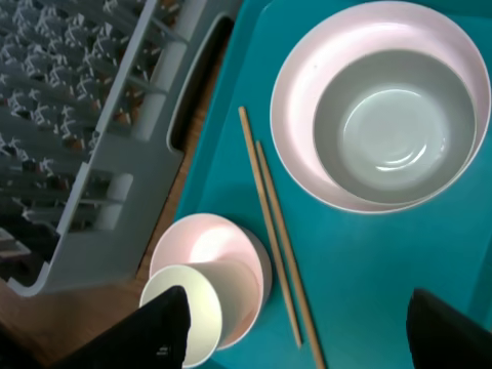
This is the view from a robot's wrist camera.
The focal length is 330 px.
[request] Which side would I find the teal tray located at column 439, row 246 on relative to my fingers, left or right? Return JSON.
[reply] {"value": "right"}
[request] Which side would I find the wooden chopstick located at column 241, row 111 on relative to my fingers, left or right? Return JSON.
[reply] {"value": "left"}
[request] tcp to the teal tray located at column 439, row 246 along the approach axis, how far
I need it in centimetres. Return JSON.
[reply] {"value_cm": 16.2}
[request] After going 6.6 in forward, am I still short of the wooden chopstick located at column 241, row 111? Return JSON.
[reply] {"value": true}
